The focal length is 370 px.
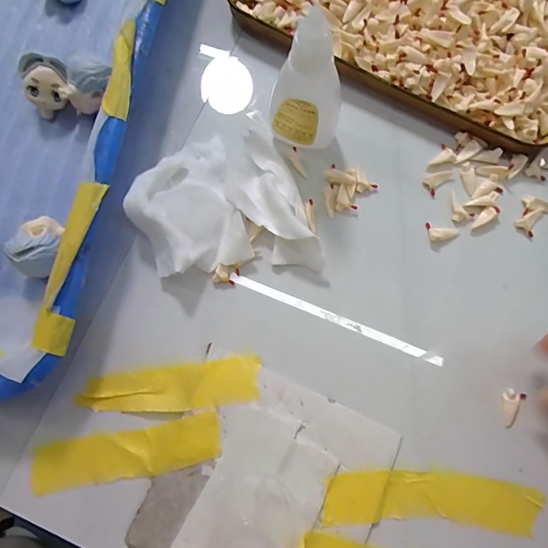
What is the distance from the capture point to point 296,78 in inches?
6.16

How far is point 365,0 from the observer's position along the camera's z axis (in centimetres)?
20.0

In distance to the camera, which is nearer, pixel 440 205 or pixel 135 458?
pixel 135 458

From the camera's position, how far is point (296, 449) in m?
0.160

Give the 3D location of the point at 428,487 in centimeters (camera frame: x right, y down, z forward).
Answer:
(6.7, 9.3, 16.0)

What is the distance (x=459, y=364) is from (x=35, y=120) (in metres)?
0.252

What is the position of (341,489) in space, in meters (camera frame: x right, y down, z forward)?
(0.029, 0.093, 0.157)

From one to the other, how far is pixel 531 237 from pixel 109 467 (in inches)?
9.03

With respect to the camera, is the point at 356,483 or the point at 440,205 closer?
the point at 356,483

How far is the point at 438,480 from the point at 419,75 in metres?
0.193

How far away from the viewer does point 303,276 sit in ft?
0.598

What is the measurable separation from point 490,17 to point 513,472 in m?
0.223

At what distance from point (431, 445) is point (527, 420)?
46 millimetres

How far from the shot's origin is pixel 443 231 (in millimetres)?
182

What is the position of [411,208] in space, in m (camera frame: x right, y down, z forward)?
(0.071, -0.034, 0.189)

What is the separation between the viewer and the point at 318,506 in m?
0.154

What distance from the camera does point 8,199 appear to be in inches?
7.44

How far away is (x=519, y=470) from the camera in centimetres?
16.1

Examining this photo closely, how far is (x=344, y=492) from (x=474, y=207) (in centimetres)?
15.0

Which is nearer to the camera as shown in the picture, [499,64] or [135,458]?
[135,458]

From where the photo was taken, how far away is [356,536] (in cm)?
15.4
